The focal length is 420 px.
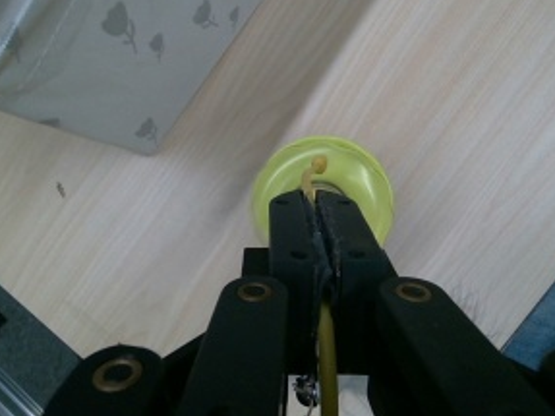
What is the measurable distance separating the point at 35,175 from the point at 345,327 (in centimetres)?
39.4

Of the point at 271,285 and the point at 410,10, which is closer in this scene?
the point at 271,285

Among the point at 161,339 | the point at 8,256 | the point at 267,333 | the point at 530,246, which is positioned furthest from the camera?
the point at 8,256

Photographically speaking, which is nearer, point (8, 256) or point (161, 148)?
point (161, 148)

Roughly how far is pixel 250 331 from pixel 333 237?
3.8 cm

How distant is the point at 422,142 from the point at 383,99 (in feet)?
0.152

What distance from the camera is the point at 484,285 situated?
0.328 metres

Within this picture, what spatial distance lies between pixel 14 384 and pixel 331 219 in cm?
129.0

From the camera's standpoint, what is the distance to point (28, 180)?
0.394 metres

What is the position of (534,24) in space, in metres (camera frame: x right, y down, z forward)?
(0.199, -0.142, 0.323)

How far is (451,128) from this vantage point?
0.332 m

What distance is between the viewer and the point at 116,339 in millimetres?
377

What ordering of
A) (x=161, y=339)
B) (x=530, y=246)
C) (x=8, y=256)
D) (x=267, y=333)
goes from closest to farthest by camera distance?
1. (x=267, y=333)
2. (x=530, y=246)
3. (x=161, y=339)
4. (x=8, y=256)

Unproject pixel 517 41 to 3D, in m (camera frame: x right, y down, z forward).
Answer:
(0.186, -0.129, 0.325)

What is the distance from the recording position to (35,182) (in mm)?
392

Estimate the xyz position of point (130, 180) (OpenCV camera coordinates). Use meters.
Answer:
(-0.132, -0.024, 0.376)

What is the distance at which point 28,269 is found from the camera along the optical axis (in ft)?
1.287

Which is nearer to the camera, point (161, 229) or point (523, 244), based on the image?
point (523, 244)

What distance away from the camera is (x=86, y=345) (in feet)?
1.251

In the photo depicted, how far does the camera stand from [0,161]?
1.309 feet

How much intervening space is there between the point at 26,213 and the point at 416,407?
0.423 m

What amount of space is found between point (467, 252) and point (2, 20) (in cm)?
43.4

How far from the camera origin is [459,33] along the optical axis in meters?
0.331
